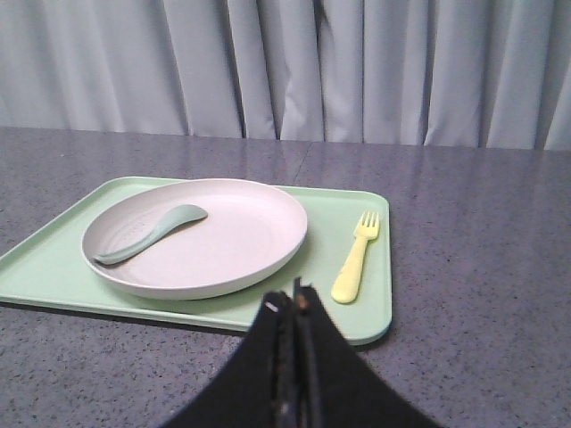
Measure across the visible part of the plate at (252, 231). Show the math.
Real span ≈ 21.6 cm
Opposite edges: (85, 261), (307, 217)
Apparent span = √((307 − 85)² + (261 − 217)²) = 226 px
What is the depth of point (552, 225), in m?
0.500
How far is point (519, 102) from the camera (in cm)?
69.3
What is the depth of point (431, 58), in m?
0.710
